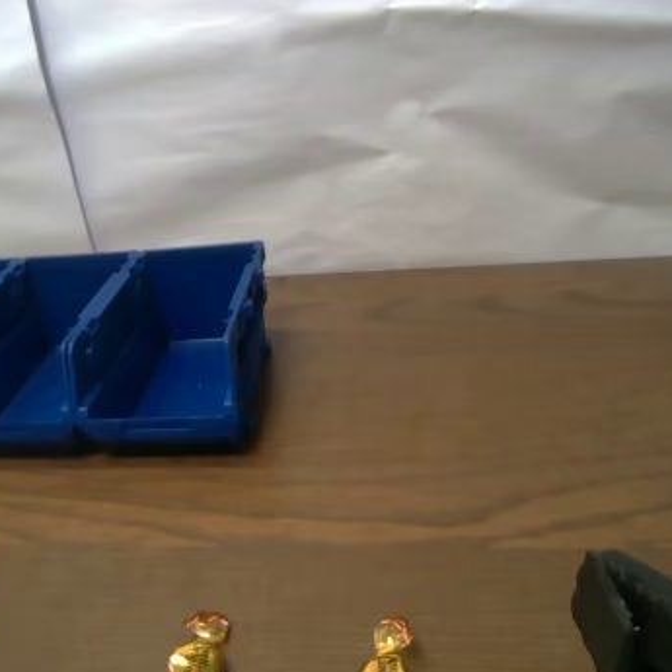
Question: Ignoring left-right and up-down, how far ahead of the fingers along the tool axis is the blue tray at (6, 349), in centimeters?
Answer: 33.7 cm

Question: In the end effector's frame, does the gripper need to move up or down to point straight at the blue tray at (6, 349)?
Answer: down

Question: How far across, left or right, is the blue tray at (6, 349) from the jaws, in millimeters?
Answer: left 212 mm

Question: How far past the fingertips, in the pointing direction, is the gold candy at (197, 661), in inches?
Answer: 3.8 in

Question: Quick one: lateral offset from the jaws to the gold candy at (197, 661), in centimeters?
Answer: left 3.9 cm

